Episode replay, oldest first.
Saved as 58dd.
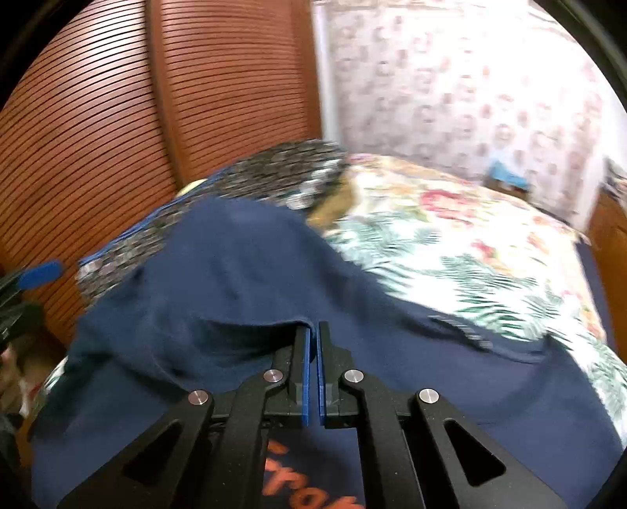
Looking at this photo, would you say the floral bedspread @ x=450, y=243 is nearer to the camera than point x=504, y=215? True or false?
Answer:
true
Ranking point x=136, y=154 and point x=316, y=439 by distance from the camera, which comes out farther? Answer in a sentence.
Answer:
The farther one is point x=136, y=154.
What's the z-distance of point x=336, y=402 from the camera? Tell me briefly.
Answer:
6.7 centimeters or so.
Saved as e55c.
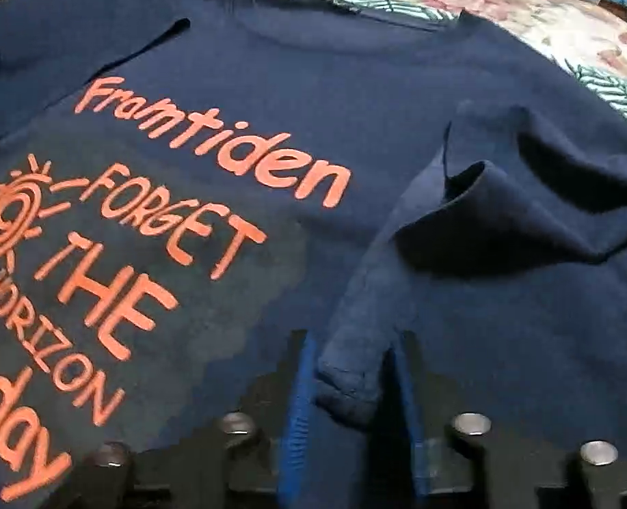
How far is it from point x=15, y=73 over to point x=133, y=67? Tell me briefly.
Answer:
Best guess: 7.4 centimeters.
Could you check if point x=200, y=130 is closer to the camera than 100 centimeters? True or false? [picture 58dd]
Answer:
true
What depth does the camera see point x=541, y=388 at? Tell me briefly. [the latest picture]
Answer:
11.1 centimeters, roughly.
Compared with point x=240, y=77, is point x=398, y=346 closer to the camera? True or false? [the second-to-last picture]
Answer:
true
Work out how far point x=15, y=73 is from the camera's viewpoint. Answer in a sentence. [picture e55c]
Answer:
I'd say 18.3 centimeters.
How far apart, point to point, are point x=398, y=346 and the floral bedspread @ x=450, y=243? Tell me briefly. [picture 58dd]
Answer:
Roughly 57.7 centimeters in a straight line.
